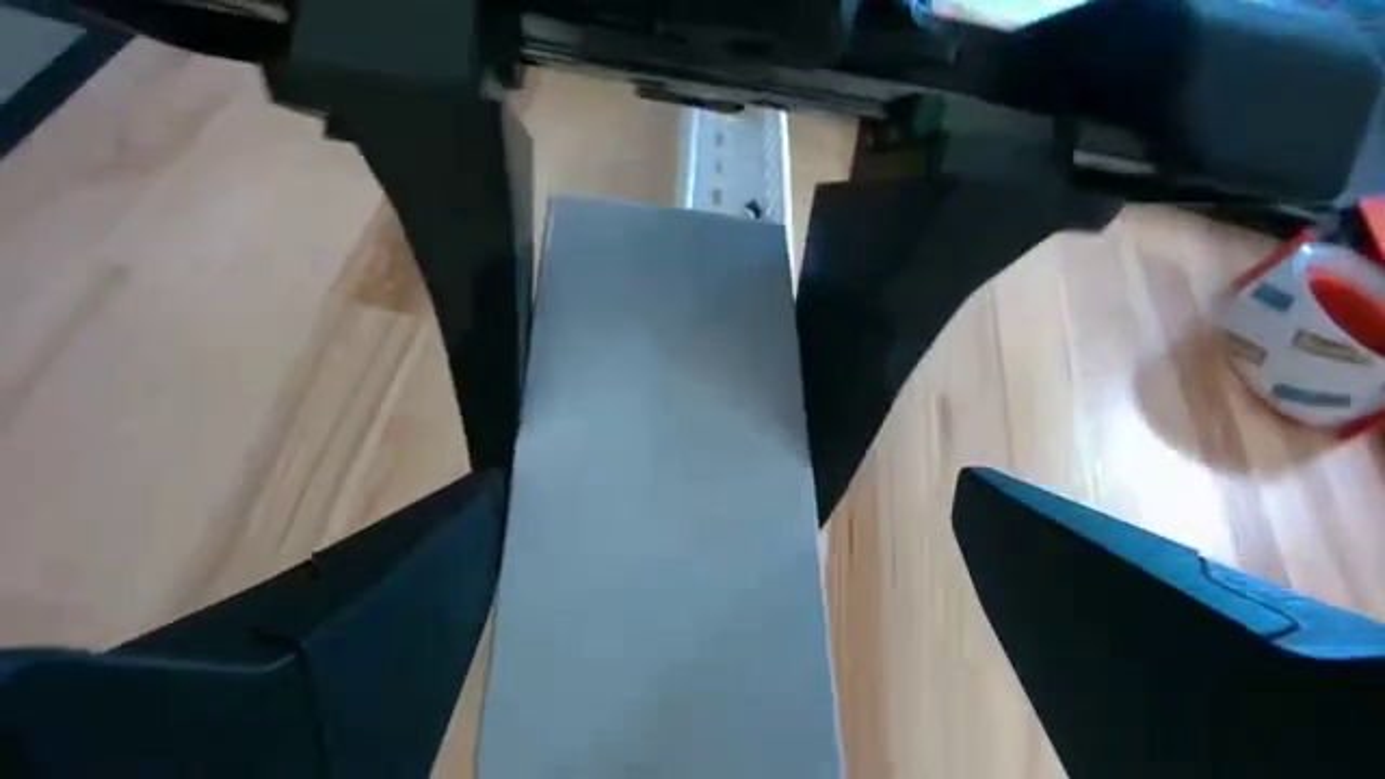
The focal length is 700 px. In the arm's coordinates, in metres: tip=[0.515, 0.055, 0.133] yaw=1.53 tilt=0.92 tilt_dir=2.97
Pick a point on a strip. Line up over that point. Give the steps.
Strip: at (661, 390)
Where the gripper would land: (759, 503)
Offset right in the image ≈ -0.017 m
Offset up in the image ≈ 0.016 m
Image right, in the arm's axes = (cos(yaw), sin(yaw)) = (cos(1.53), sin(1.53)) = (0.041, 0.999)
Image up, in the arm's axes = (-sin(yaw), cos(yaw)) = (-0.999, 0.041)
Move = offset right · image right + offset up · image up = -0.017 · (0.041, 0.999) + 0.016 · (-0.999, 0.041) = (-0.017, -0.016) m
Target = tip + move = (0.515, 0.055) + (-0.017, -0.016) = (0.498, 0.039) m
Distance to move = √((-0.017)² + (-0.016)²) = 0.023 m
Lined up before moving (within 0.02 m)? 0.023 ≥ 0.02, so no
